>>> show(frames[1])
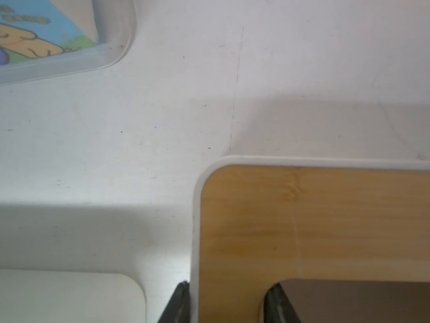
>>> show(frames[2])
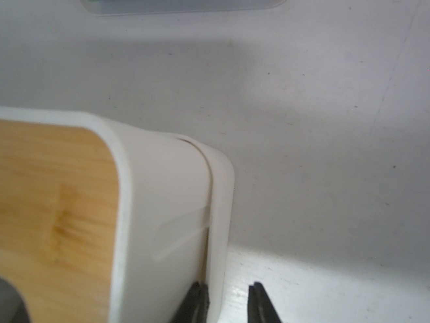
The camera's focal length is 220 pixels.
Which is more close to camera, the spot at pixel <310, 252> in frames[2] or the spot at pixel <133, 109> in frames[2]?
spot at pixel <310, 252> in frames[2]
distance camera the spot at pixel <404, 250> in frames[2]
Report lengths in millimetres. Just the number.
124
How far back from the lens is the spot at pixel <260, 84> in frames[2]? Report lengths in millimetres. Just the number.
144
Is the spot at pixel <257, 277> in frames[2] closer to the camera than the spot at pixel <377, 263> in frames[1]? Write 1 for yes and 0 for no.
0
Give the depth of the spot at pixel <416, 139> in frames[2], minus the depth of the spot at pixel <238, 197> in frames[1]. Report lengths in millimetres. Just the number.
44
